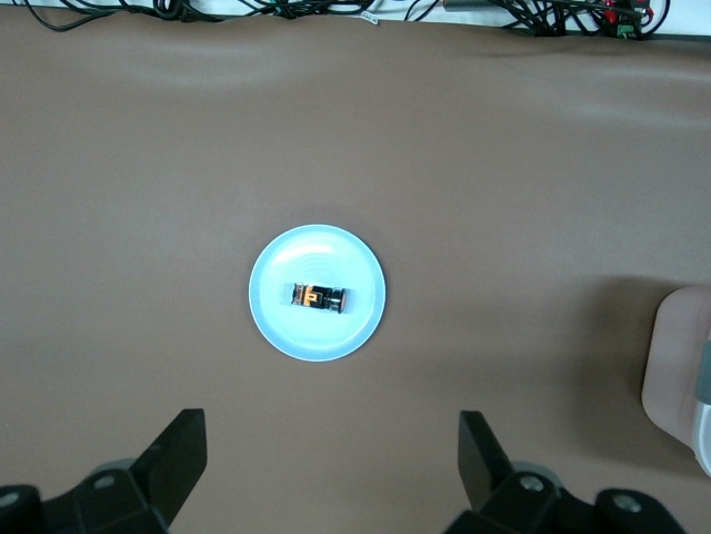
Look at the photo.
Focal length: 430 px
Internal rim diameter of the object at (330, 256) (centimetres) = 17
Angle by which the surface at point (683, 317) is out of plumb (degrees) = 8
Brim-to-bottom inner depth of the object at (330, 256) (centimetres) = 1
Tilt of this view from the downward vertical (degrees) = 3
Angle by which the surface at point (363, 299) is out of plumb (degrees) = 84
